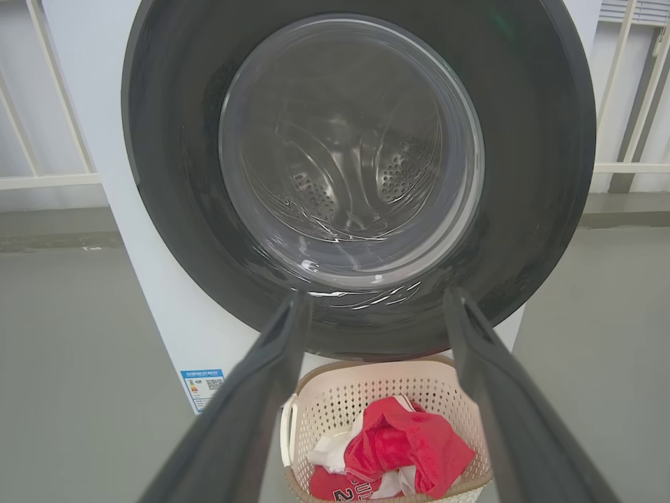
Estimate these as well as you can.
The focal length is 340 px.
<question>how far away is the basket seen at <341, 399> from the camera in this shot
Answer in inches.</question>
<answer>about 23.6 in</answer>
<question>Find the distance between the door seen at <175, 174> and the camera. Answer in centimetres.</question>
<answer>about 42.4 cm</answer>
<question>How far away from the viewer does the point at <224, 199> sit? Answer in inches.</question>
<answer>about 18.2 in</answer>
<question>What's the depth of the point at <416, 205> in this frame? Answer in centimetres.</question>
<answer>about 48.2 cm</answer>
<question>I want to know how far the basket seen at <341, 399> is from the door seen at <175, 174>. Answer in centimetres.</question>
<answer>about 44.3 cm</answer>
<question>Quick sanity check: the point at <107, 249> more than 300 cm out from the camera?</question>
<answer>no</answer>
